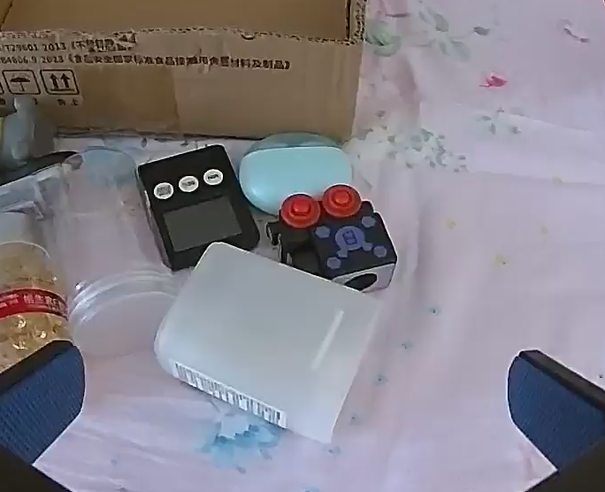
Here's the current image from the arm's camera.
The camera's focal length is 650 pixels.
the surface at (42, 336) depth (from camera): 263 mm.
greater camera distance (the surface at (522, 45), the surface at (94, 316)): The surface at (522, 45).
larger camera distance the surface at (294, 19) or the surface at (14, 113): The surface at (294, 19).
